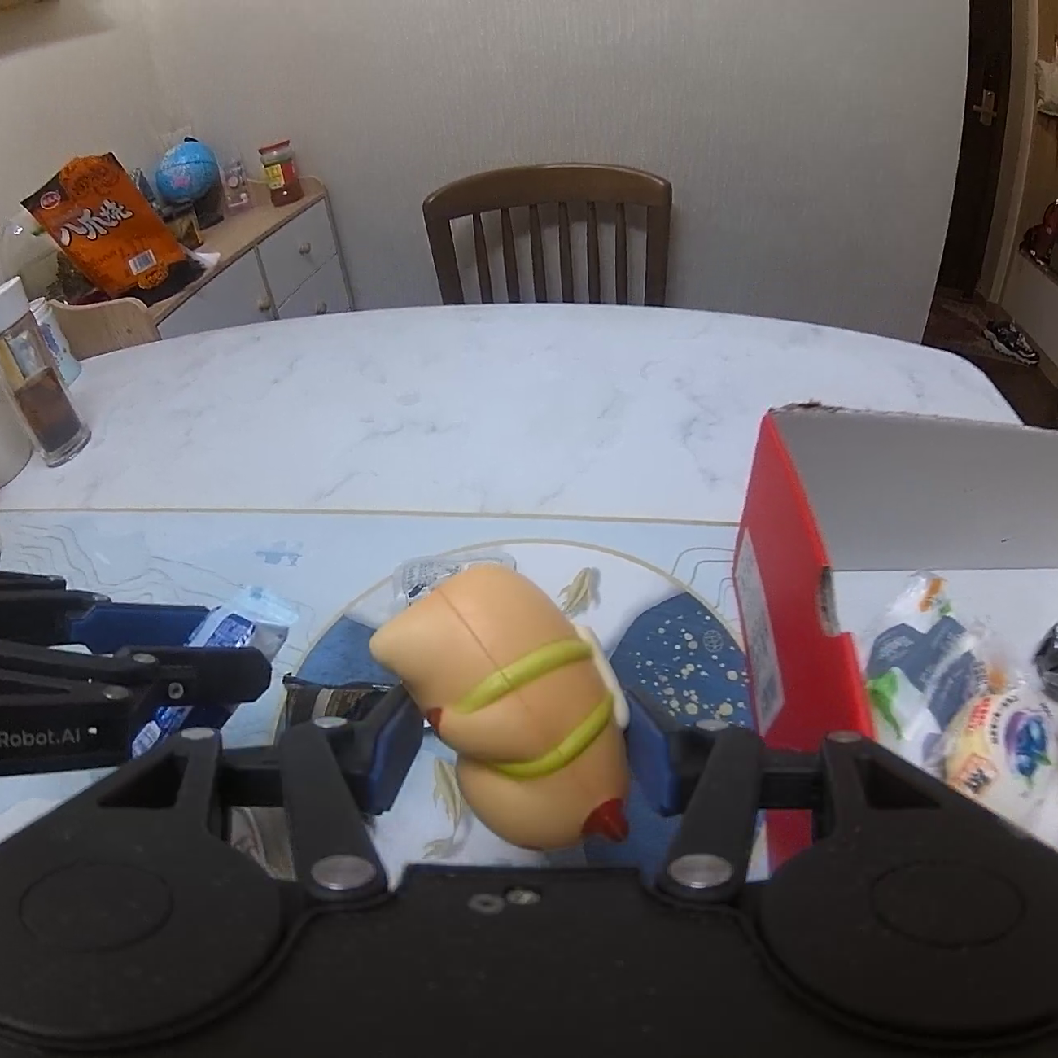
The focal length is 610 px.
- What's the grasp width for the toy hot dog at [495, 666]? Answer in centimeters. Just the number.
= 3.5
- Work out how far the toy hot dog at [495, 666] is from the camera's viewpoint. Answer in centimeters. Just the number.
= 11.7
